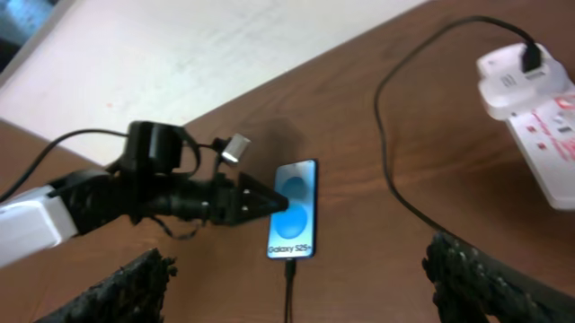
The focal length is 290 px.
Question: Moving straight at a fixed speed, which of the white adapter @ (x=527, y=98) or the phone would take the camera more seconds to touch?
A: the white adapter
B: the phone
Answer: B: the phone

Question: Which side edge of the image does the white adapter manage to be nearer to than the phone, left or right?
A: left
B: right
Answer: B: right

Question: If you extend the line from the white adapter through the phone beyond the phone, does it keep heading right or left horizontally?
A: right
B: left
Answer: B: left

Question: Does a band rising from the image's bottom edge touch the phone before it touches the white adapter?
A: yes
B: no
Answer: A: yes

